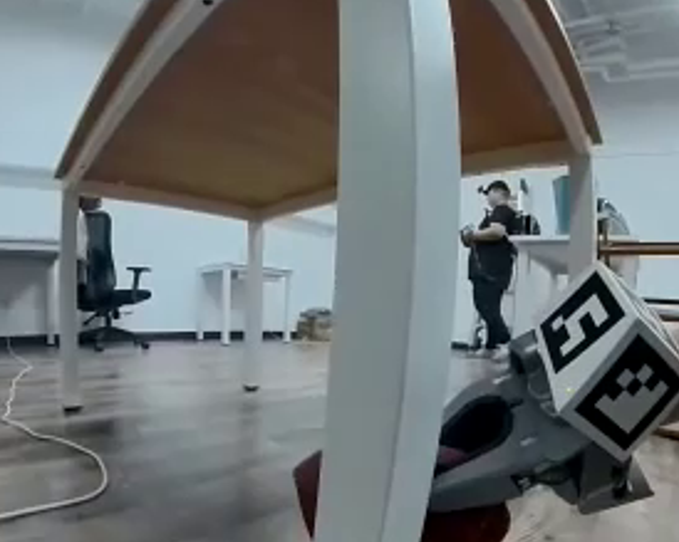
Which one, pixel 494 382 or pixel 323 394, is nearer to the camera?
pixel 494 382

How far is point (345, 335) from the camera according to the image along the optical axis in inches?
8.06

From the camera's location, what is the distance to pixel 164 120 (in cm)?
73.9

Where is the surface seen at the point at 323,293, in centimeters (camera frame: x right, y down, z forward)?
(-20.1, 27.8, 484.0)

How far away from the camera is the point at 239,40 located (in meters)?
0.528

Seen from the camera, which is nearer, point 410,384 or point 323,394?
point 410,384

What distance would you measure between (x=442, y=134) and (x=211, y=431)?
0.879 meters

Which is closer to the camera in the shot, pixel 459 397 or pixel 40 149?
pixel 459 397

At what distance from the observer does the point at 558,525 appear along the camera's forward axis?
51.9 centimetres

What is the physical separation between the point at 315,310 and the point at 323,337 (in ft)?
1.245

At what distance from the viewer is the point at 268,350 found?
9.576 ft

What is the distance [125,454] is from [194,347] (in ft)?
7.575

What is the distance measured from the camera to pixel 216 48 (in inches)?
21.17

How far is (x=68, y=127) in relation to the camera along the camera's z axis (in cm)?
266.1

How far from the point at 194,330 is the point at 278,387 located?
7.633ft

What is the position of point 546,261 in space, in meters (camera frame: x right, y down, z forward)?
(1.104, -0.092, 1.995)

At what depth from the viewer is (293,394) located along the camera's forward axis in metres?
1.354

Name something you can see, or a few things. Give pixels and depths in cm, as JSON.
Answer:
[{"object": "cloth", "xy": [467, 528], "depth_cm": 22.5}, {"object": "leg", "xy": [392, 201], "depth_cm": 19.5}]
